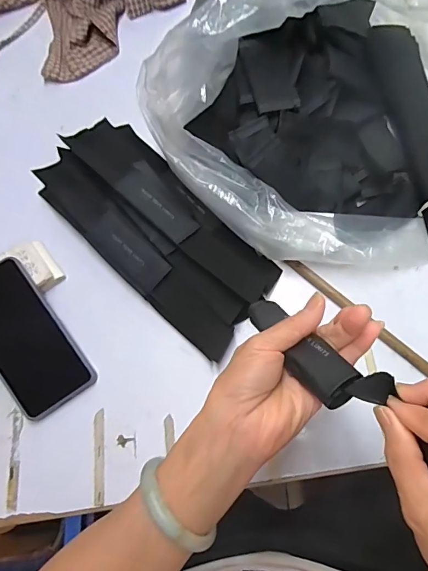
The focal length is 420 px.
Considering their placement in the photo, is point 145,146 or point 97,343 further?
point 145,146

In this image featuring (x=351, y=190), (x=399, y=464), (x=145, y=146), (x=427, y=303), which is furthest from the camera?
(x=145, y=146)

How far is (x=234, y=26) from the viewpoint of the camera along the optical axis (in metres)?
0.418

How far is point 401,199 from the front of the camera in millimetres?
480

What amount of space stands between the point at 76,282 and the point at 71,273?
0.013 meters

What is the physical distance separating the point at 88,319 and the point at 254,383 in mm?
287

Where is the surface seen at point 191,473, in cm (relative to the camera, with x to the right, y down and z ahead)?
(-1.3, 11.9, 26.4)

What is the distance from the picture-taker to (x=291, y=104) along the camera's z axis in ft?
1.539

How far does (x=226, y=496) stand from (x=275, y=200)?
0.290m

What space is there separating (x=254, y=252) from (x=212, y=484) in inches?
11.36

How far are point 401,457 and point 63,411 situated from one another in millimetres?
368

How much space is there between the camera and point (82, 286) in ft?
1.684

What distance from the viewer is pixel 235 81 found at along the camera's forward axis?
48.7cm

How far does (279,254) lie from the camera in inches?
18.39

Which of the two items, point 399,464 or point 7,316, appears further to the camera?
point 7,316

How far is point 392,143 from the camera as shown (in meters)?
0.479

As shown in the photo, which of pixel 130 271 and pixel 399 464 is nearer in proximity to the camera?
pixel 399 464

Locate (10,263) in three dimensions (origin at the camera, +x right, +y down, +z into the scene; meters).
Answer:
(-0.215, -0.023, 0.498)

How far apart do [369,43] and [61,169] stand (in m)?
0.408

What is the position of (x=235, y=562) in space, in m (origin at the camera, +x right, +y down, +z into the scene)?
(0.023, 0.277, 0.407)

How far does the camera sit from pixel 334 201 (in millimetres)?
464

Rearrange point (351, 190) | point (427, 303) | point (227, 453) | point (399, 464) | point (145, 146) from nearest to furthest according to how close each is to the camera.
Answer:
point (399, 464) < point (227, 453) < point (427, 303) < point (351, 190) < point (145, 146)

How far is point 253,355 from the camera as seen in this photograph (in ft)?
0.893
